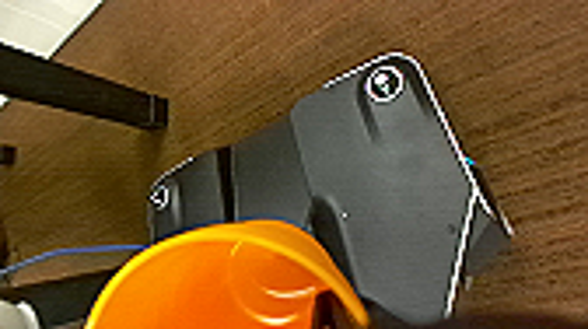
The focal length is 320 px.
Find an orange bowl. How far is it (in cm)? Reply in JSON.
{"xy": [218, 281], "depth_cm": 15.4}
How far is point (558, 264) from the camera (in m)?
0.511
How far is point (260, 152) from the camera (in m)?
0.670
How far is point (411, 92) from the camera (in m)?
0.471
